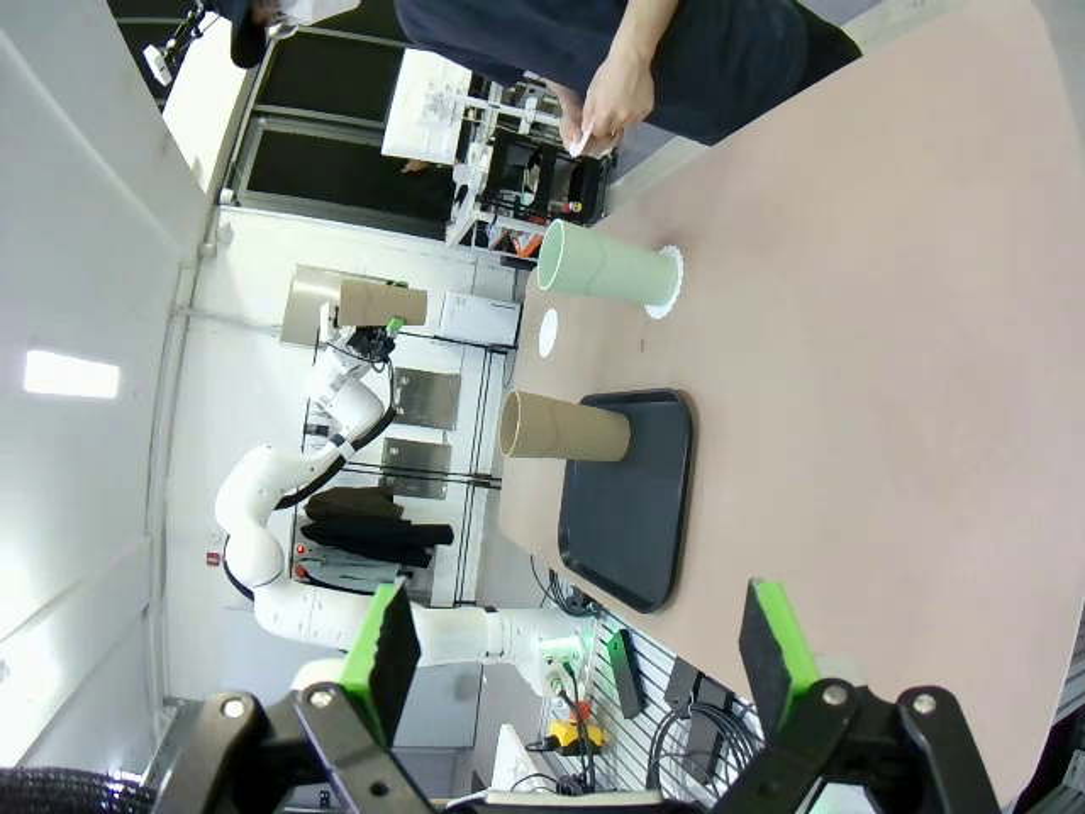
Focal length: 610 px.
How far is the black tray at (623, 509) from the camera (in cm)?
79.9
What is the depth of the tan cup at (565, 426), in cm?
80.4
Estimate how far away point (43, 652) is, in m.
2.13
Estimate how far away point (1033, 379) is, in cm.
29.1
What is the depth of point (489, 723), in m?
4.18
